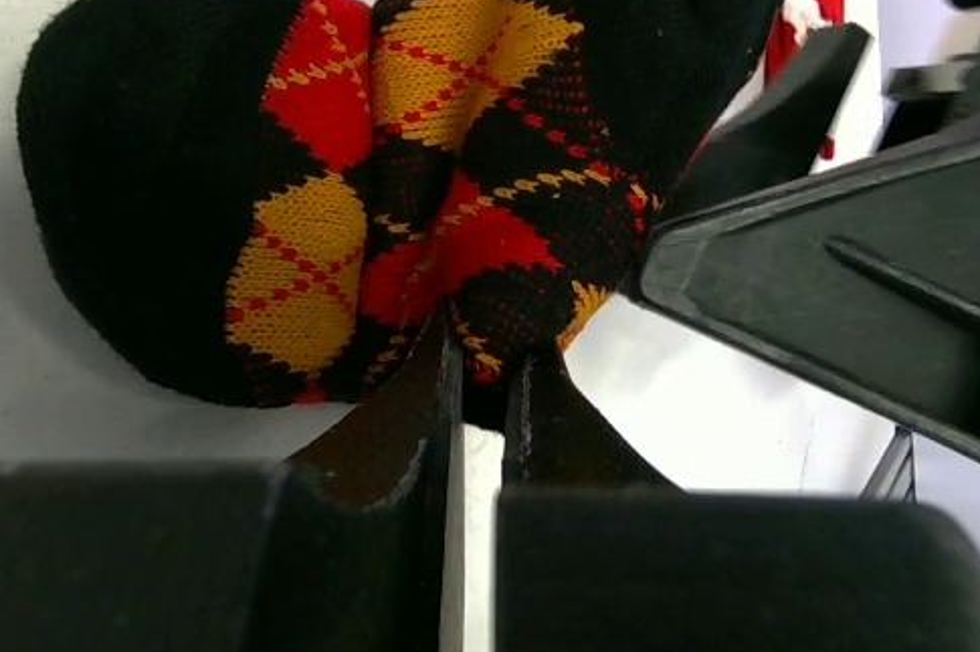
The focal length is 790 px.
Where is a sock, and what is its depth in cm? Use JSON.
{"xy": [261, 190], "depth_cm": 12.5}
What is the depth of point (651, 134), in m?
0.12
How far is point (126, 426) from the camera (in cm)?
12.0
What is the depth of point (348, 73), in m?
0.14
